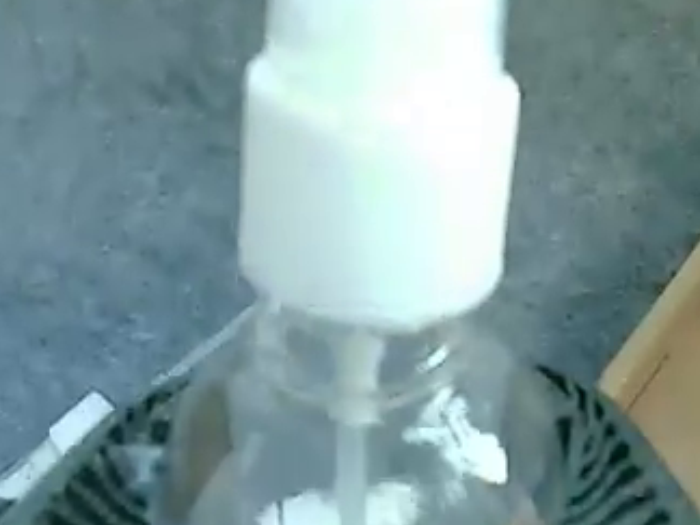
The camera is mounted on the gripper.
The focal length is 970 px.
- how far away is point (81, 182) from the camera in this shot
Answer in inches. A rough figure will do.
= 13
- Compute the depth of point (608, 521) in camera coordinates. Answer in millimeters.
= 90
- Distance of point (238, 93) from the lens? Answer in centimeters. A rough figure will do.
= 35
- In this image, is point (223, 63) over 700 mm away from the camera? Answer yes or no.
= no
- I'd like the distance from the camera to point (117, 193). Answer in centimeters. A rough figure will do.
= 34
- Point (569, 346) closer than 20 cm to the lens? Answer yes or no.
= no
